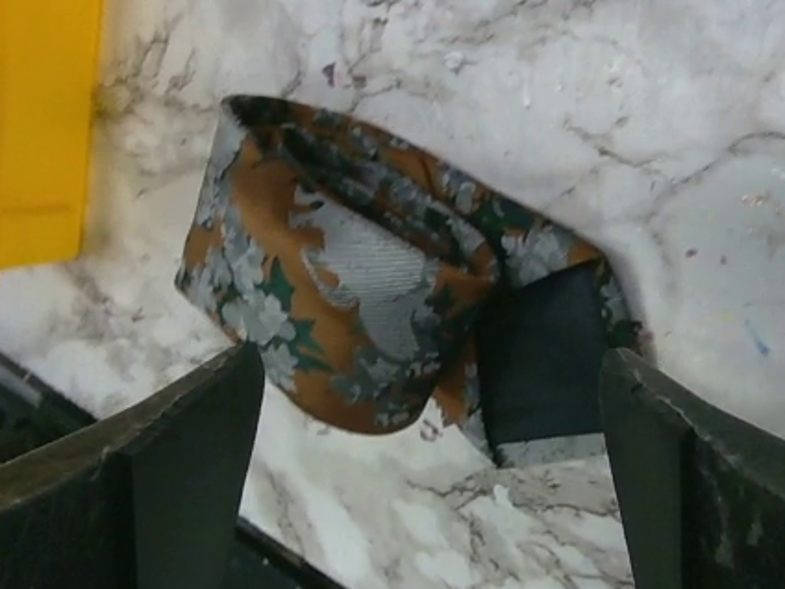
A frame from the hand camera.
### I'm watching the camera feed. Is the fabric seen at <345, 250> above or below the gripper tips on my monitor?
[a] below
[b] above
[b] above

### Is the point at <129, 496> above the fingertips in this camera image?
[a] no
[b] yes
[a] no

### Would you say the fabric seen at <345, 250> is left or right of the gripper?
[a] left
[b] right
[a] left

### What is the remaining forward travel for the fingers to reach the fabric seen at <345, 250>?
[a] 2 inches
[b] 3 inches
[a] 2 inches

